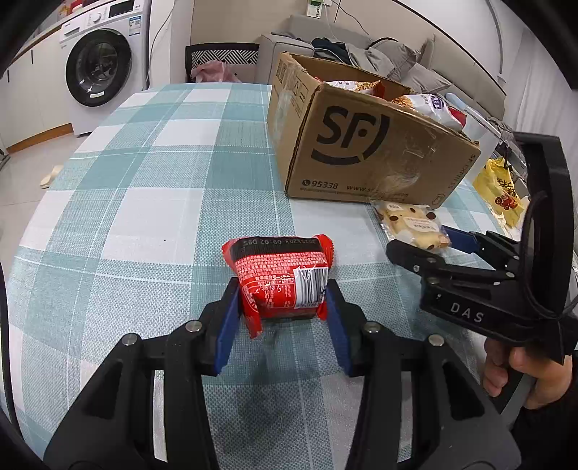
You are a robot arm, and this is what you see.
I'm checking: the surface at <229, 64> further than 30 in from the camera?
yes

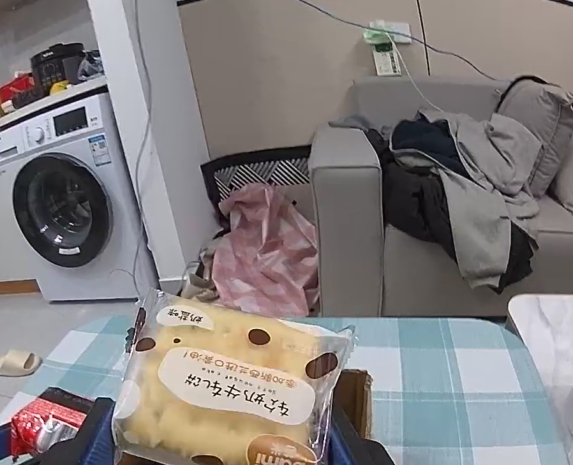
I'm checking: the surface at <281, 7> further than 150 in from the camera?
no

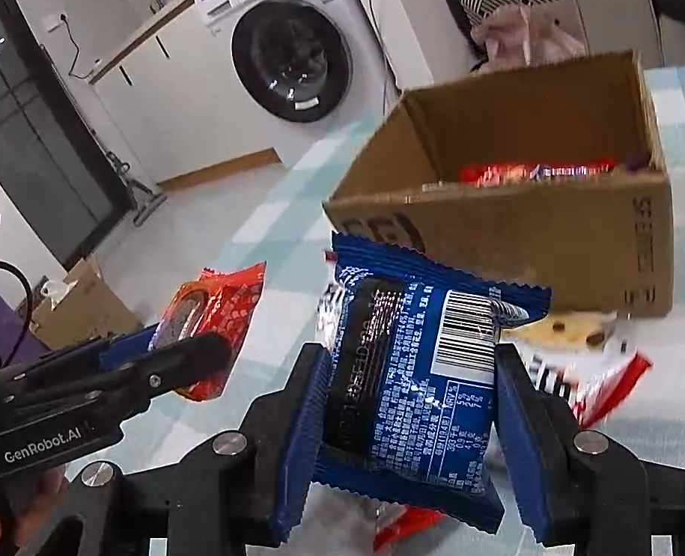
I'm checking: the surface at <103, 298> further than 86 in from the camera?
no

